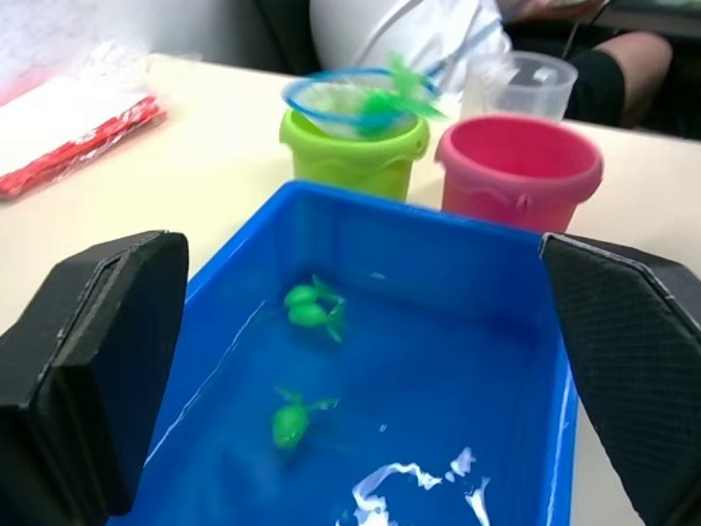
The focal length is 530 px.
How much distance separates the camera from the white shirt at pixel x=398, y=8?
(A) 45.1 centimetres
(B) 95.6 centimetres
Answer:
B
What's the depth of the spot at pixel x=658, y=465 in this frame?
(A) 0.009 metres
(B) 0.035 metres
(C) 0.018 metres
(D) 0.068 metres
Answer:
D
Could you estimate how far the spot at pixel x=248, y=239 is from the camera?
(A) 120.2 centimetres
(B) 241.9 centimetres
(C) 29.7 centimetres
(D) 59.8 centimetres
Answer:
C
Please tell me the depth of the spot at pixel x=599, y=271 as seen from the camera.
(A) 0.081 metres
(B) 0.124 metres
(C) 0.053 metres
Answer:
A
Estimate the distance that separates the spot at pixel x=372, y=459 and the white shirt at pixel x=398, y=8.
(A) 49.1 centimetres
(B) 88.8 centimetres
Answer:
B
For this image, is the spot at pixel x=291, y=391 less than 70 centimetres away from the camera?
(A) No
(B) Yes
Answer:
B
